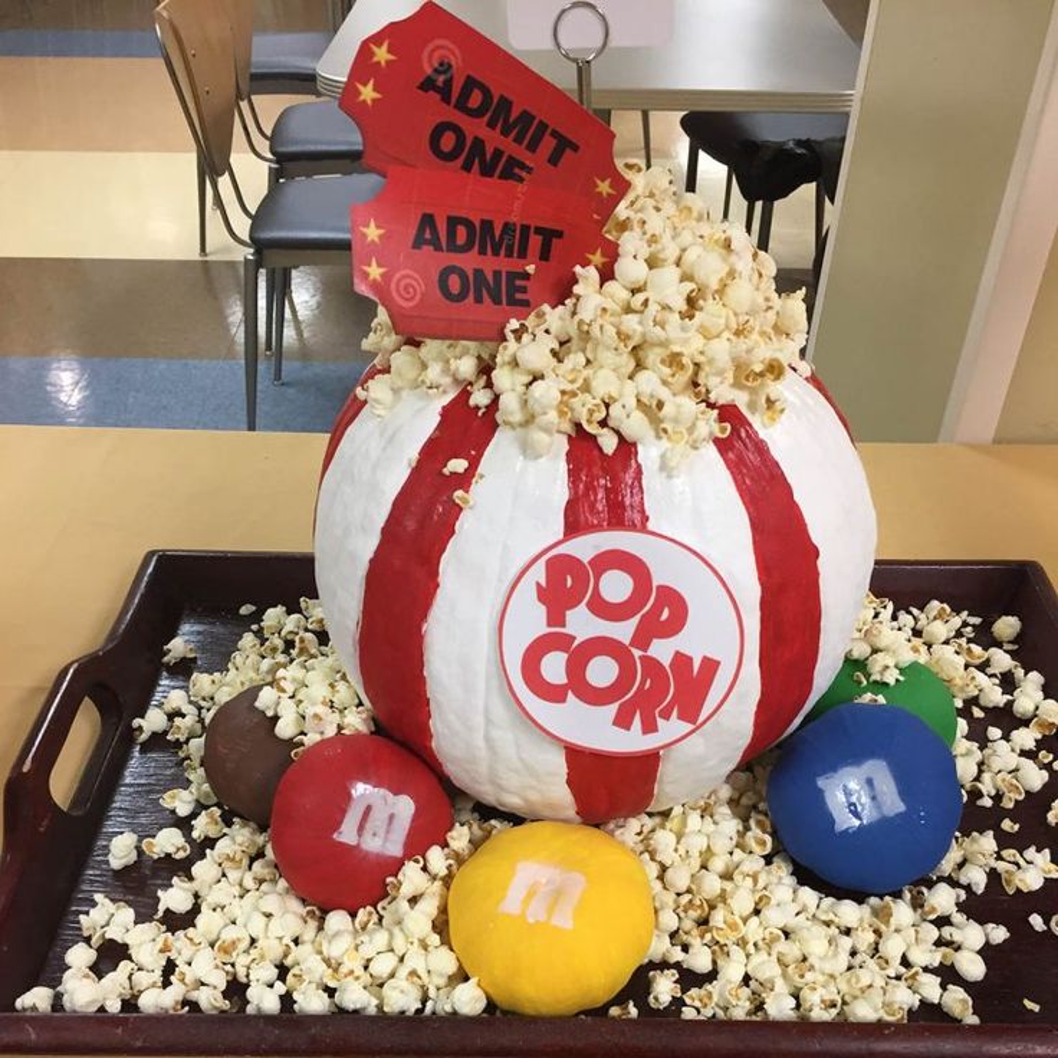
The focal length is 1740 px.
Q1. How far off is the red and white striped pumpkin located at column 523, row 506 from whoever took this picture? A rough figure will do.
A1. 801mm.

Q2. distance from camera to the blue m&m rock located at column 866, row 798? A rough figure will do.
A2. 856mm.

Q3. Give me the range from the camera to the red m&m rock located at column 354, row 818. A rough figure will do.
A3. 847mm.

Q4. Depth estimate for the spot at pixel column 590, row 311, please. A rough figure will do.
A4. 785mm.

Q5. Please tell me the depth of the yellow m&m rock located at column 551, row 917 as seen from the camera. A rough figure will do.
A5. 802mm.

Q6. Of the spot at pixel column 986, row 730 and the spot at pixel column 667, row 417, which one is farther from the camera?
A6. The spot at pixel column 986, row 730.

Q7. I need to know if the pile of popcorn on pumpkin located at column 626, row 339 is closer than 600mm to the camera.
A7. No.

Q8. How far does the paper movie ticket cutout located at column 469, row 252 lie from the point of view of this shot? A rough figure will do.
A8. 790mm.

